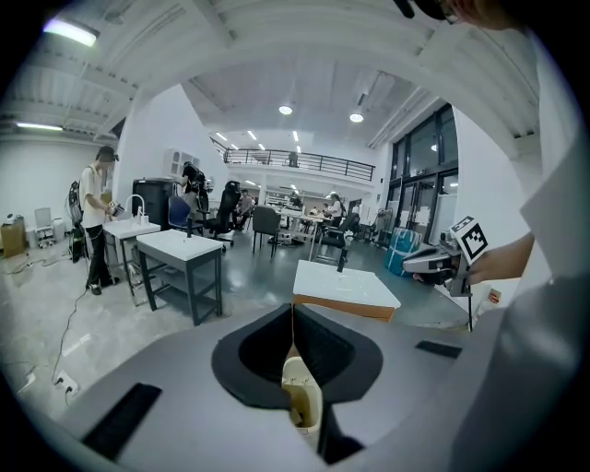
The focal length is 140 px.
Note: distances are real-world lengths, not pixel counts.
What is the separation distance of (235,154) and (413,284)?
7.87 meters

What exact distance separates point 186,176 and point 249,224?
2387mm

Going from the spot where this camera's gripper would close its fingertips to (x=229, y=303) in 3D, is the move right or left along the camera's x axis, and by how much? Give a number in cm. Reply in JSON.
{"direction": "left", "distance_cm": 62.7}

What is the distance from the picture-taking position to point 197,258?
32.77 inches

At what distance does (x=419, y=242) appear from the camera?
2.13 meters

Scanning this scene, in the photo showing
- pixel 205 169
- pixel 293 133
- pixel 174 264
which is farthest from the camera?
pixel 293 133

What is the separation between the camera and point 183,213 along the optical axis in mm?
1829

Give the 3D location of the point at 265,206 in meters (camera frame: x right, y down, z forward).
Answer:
(-0.377, -0.438, 1.950)

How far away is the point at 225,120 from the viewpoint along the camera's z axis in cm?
471.4

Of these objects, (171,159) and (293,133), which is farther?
(293,133)

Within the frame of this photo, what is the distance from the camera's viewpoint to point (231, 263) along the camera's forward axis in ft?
5.93

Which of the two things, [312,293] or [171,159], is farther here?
[171,159]

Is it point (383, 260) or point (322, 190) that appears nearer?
point (383, 260)

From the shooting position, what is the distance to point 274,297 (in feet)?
4.21

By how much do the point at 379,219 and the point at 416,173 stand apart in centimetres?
215.3

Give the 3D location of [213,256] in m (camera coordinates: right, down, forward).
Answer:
(-0.625, 0.154, 1.012)

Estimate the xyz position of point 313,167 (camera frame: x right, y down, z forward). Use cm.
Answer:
(102.6, -332.8, 613.1)

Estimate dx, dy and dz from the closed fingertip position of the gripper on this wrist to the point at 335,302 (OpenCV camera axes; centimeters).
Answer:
(21.0, 28.0, 54.1)

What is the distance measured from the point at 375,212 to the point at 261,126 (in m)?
6.50

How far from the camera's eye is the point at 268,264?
2002 mm

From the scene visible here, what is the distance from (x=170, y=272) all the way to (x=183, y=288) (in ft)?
0.94

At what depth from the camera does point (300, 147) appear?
237.62 inches

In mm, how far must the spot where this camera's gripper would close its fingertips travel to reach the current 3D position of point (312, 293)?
609

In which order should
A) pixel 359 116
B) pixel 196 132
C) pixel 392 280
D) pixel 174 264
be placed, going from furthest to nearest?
1. pixel 359 116
2. pixel 196 132
3. pixel 392 280
4. pixel 174 264

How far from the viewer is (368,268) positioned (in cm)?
255.0

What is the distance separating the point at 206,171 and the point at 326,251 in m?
4.23

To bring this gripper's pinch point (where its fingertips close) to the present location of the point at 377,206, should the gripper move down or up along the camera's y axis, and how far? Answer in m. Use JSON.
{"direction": "up", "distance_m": 1.371}
